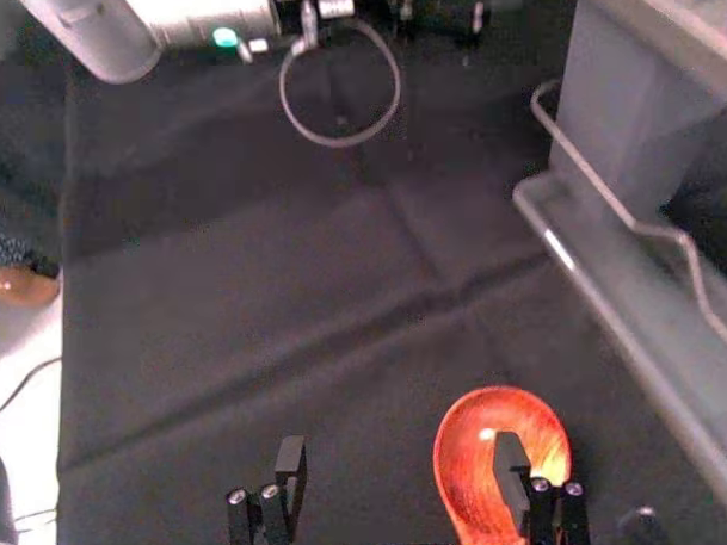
The estimated distance from the point at (x=627, y=358) to the spoon at (x=467, y=447) is 10 centimetres.
The distance between the camera and the spoon at (x=467, y=447) comes out to 23 centimetres.
Comparing the point at (x=627, y=358) with the point at (x=650, y=54), the nearer to the camera is the point at (x=650, y=54).
The point at (x=497, y=347) has a depth from the camera of 27 centimetres.
The photo places the point at (x=712, y=185) at a depth of 29 centimetres.
